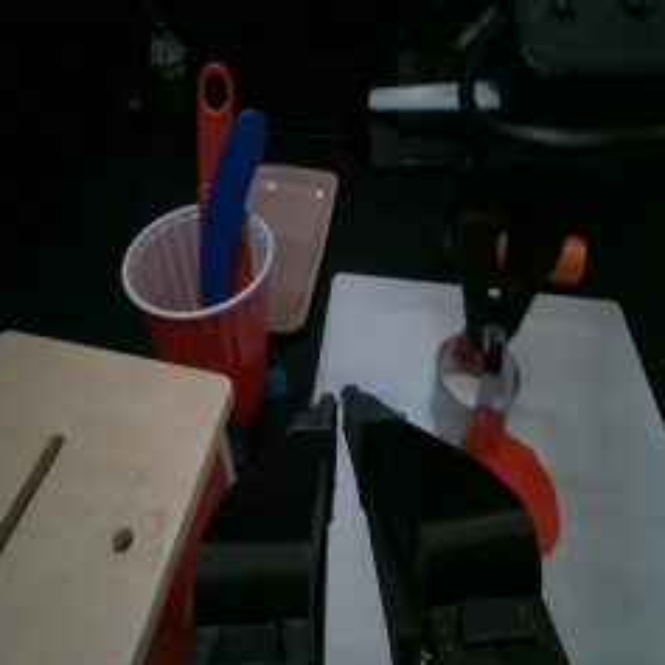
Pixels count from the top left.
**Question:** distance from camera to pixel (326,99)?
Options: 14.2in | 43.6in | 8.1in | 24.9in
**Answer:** 24.9in

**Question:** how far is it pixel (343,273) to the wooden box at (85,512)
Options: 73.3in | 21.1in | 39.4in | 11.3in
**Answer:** 11.3in

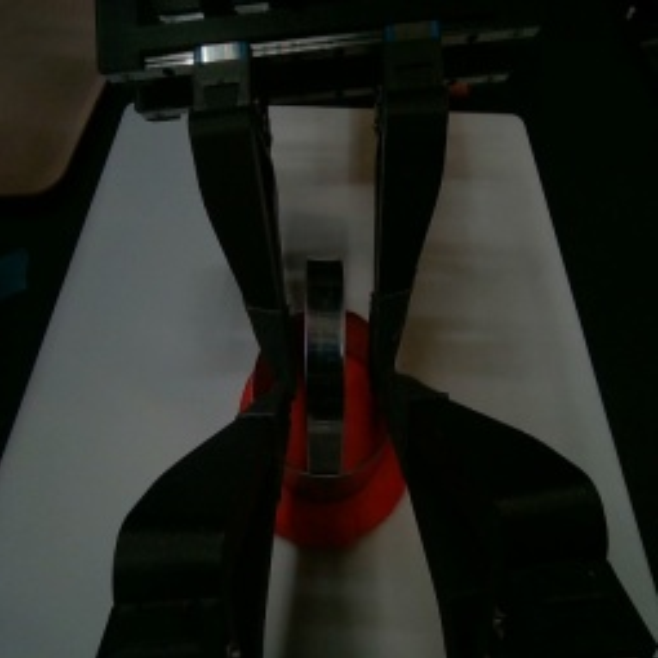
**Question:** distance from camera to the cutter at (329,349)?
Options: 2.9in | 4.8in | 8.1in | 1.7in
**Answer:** 4.8in

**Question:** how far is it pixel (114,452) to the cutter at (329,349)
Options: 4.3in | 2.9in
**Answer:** 4.3in

